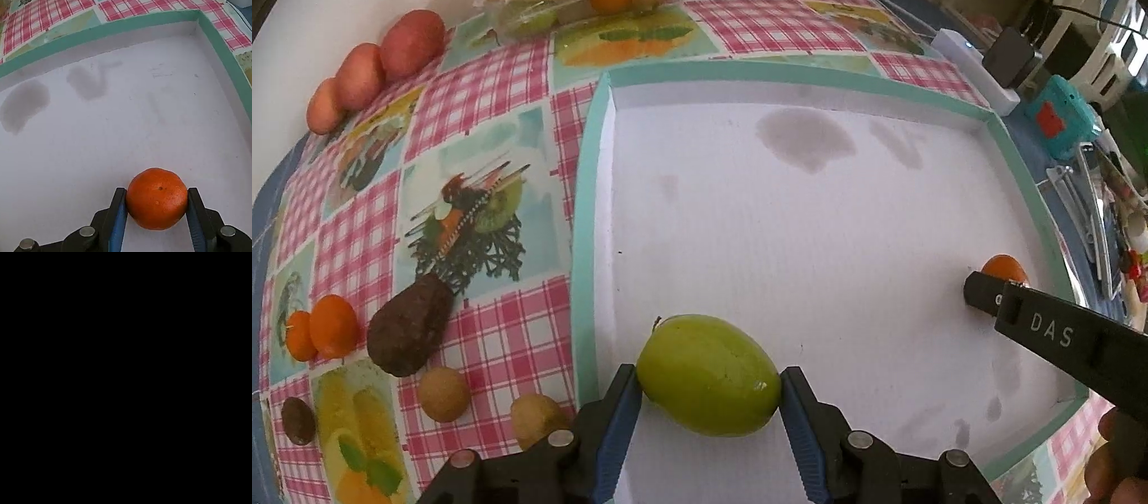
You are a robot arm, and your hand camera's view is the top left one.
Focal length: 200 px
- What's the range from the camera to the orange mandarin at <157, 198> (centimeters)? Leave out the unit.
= 10.0
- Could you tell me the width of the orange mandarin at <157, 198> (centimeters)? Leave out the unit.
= 3.5
